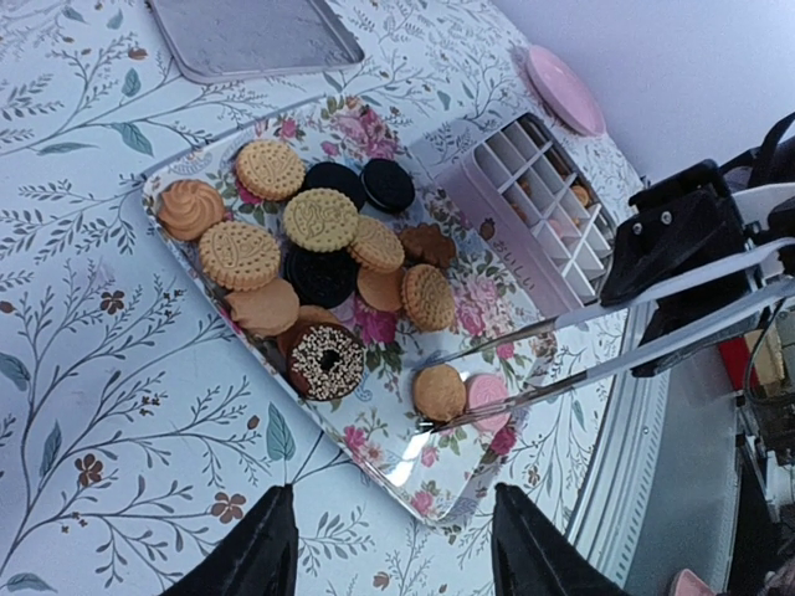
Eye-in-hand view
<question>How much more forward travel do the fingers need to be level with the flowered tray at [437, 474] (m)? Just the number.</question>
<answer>0.125</answer>
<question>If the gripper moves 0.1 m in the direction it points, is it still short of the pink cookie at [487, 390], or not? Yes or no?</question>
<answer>yes</answer>
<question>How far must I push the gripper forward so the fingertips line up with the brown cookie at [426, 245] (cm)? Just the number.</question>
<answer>23.8</answer>
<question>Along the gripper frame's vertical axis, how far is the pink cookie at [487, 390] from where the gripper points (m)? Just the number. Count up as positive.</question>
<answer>-0.111</answer>
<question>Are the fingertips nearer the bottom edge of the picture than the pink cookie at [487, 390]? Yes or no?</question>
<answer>yes</answer>
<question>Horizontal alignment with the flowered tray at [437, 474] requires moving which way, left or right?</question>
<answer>right</answer>
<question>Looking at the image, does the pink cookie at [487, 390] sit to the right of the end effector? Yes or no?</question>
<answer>yes</answer>
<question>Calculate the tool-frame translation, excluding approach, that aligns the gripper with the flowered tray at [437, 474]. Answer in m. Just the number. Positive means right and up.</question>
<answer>(0.029, -0.138)</answer>
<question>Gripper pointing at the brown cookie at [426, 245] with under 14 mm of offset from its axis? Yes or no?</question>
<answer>no</answer>
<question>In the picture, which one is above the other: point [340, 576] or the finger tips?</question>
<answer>the finger tips</answer>
